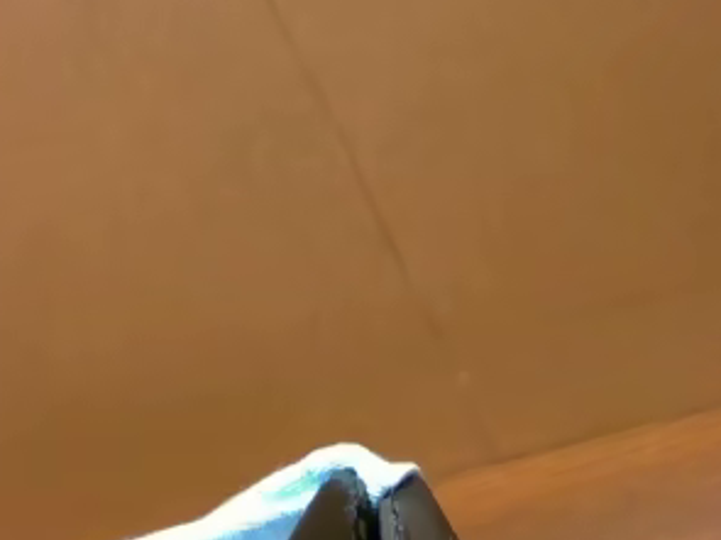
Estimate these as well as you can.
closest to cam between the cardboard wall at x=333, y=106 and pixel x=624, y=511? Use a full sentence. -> Of the cardboard wall at x=333, y=106 and pixel x=624, y=511, nearest the camera position is the cardboard wall at x=333, y=106.
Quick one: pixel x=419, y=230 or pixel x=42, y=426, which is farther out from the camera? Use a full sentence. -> Ranking pixel x=42, y=426 and pixel x=419, y=230 by depth, the farther comes out as pixel x=42, y=426.
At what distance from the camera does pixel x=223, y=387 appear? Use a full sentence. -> From where the picture was taken, pixel x=223, y=387 is about 80.6 centimetres away.
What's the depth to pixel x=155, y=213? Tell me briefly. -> The scene depth at pixel x=155, y=213 is 68.3 centimetres.
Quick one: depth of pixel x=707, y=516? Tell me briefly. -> The camera sees pixel x=707, y=516 at a depth of 70.6 centimetres.
